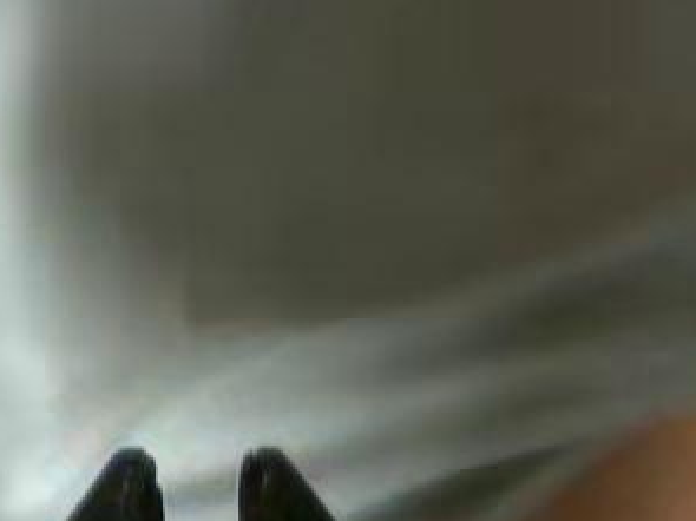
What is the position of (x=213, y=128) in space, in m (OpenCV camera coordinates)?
(-0.029, -0.028, 0.161)

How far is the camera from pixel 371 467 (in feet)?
0.618

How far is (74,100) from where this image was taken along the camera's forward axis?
155 millimetres

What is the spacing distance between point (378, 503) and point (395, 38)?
108mm

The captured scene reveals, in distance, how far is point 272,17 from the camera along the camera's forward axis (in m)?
0.158

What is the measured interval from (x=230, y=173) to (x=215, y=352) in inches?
1.63

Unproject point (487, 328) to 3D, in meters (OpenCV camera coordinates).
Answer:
(0.031, 0.015, 0.185)

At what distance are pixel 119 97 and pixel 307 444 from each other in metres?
0.091

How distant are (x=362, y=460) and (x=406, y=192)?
0.065m

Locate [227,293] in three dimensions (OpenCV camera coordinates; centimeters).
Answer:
(-2.7, 0.7, 17.0)

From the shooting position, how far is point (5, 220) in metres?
0.160

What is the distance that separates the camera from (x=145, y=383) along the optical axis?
0.174m

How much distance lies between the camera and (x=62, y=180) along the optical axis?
0.159 m

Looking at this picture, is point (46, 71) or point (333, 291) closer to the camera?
point (46, 71)

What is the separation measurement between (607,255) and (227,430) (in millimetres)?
95

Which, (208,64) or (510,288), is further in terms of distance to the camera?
(510,288)

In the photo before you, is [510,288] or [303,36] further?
[510,288]

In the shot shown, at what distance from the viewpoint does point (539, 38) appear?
17.0 centimetres

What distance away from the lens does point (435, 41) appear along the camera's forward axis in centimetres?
16.6

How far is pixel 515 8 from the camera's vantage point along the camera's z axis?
16.7 centimetres

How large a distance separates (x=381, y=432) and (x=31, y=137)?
0.344 ft
